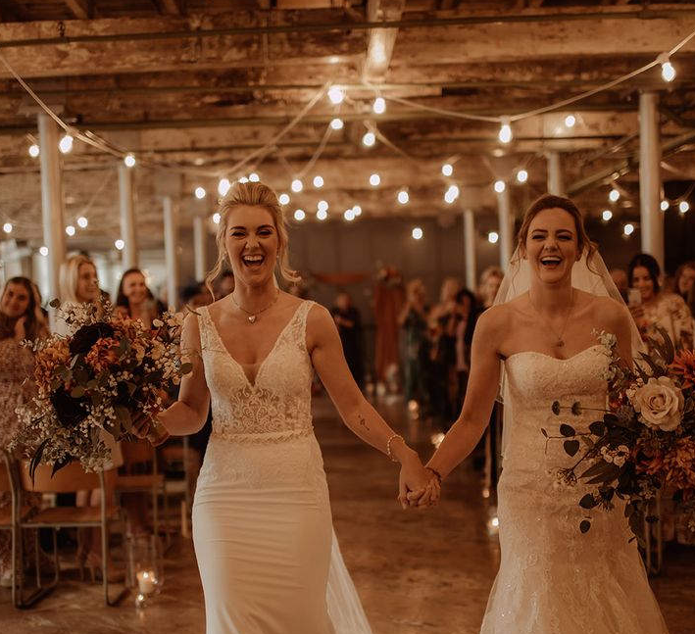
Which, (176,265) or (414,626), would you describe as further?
(176,265)

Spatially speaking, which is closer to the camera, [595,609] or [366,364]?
[595,609]

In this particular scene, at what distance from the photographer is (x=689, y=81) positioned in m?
8.28

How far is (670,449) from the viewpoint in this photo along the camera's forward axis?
2.54m

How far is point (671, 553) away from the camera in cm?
559

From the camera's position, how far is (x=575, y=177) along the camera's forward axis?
14890mm

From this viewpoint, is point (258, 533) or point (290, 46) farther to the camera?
point (290, 46)

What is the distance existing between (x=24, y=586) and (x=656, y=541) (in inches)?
148

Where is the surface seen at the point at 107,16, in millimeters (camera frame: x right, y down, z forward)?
(-1917, -2403, 7260)

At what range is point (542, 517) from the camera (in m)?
2.93

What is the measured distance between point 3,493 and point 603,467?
4.07 metres

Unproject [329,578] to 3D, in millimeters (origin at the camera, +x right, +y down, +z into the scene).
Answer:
(-66, 980, 3415)

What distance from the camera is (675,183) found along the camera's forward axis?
14200mm

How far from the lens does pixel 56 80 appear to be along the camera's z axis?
794cm

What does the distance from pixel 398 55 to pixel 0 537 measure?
457cm

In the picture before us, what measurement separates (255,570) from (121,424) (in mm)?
604

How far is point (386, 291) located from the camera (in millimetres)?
17819

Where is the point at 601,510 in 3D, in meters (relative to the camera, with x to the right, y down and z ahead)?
(0.81, 0.62, 2.92)

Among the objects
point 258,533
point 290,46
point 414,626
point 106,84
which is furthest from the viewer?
point 106,84

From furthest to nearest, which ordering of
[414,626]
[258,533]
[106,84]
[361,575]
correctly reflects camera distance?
1. [106,84]
2. [361,575]
3. [414,626]
4. [258,533]

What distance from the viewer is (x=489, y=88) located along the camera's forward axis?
32.0ft

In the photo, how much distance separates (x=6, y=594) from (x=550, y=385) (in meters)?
3.63

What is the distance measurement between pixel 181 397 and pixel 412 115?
6.23 m
